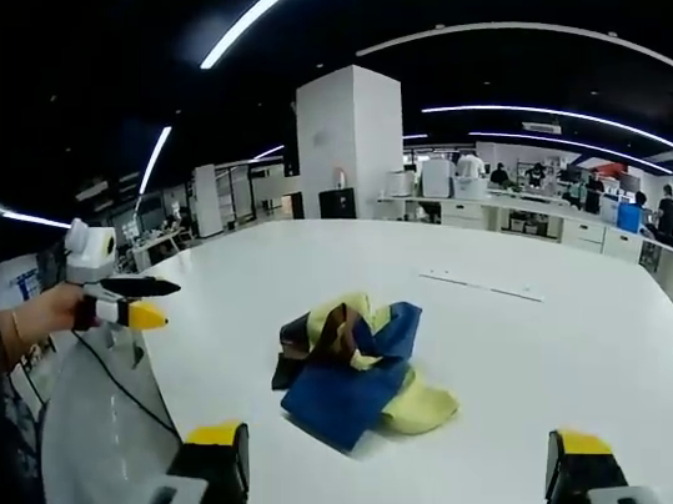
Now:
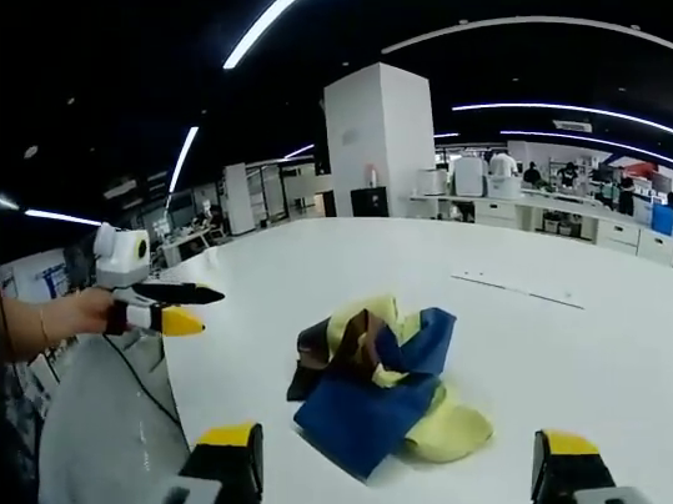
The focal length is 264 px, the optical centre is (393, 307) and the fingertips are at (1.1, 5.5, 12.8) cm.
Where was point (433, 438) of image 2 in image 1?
[406, 413]
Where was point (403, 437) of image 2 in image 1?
[380, 412]
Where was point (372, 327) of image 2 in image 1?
[350, 318]
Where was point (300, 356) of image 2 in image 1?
[283, 348]
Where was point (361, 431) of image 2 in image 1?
[342, 409]
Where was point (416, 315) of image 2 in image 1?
[386, 308]
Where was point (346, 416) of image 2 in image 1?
[328, 397]
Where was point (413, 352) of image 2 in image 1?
[385, 340]
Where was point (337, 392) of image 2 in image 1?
[319, 377]
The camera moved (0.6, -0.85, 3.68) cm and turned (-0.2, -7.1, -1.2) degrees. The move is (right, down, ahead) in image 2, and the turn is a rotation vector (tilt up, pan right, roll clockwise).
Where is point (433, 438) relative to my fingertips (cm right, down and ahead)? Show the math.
Match in image 1: (406, 413)
Lens distortion: too large to triangulate
Depth ≈ 20.8 cm
Right of the camera ≈ 3.5 cm
Down from the camera ≈ 11.4 cm
Offset = (right, down, depth) - fingertips = (3.5, 11.4, 20.8) - (1.1, 5.5, 12.8) = (2.4, 5.9, 8.0) cm
Between the fingers? no
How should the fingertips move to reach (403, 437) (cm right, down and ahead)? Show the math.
Match in image 1: (380, 412)
Lens distortion: too large to triangulate
Depth ≈ 20.5 cm
Right of the camera ≈ 0.9 cm
Down from the camera ≈ 11.0 cm
Offset = (right, down, depth) - fingertips = (0.9, 11.0, 20.5) - (1.1, 5.5, 12.8) = (-0.2, 5.5, 7.7) cm
Between the fingers? no
